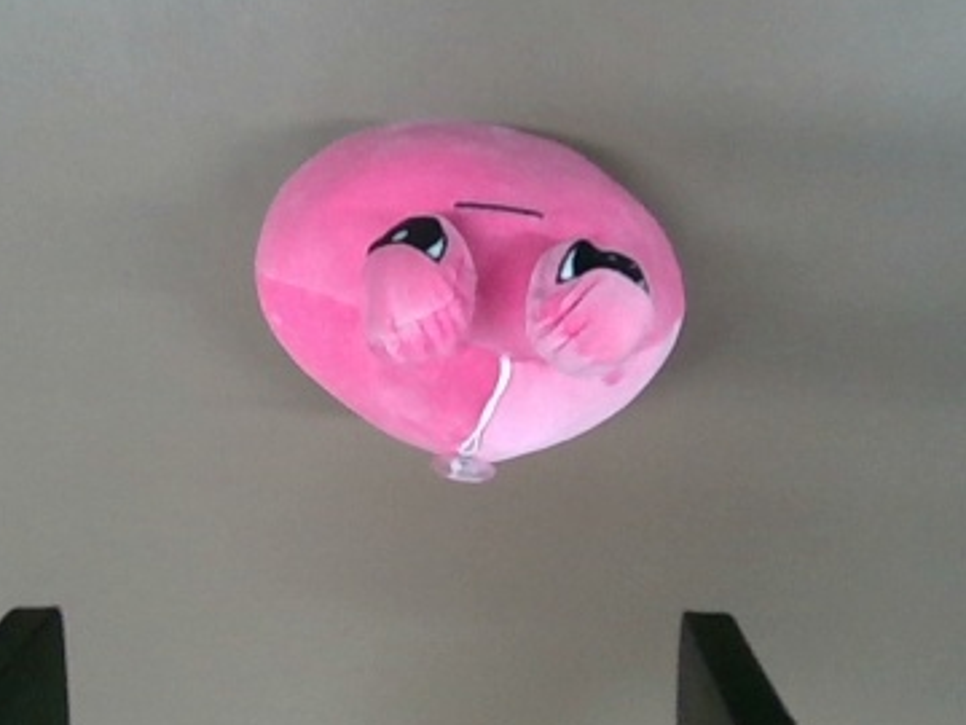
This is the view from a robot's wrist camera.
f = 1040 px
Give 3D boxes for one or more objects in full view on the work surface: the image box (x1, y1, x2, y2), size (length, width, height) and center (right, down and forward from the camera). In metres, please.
- pink plush toy: [255, 124, 684, 481]; [0.163, 0.139, 0.190]; [-0.009, -0.037, 0.446] m

